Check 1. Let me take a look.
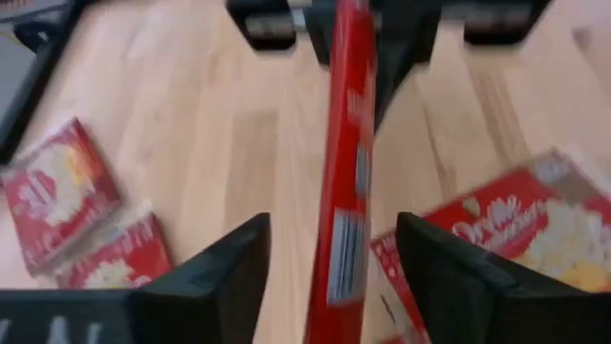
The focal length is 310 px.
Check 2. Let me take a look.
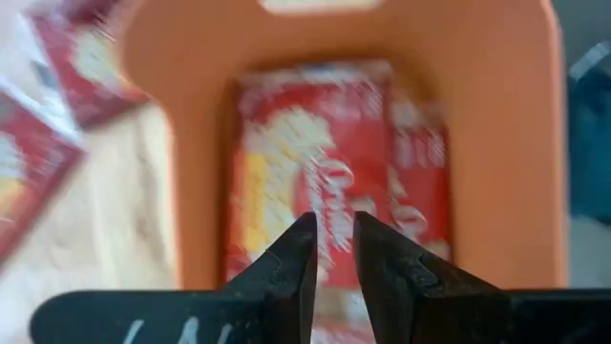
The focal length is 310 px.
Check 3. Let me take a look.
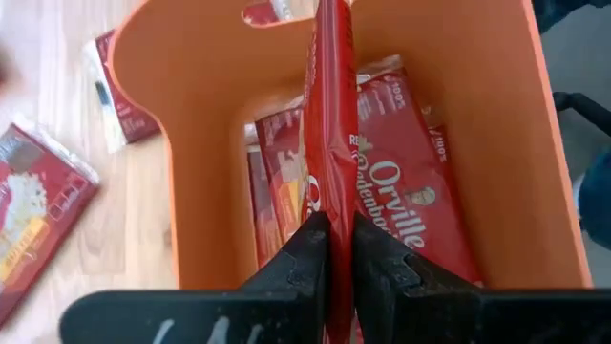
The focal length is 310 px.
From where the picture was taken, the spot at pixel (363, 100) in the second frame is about 18.8 centimetres away.
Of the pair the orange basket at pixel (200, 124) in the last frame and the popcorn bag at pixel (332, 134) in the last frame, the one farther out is the orange basket.
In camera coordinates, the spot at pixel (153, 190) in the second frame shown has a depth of 25.2 centimetres.
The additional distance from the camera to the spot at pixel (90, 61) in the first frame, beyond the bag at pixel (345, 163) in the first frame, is 34.0 centimetres.
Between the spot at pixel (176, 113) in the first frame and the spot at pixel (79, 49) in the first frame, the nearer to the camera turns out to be the spot at pixel (176, 113) in the first frame.
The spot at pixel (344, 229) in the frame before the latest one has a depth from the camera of 18.5 centimetres.
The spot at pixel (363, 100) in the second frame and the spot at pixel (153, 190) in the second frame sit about 18.2 centimetres from each other.
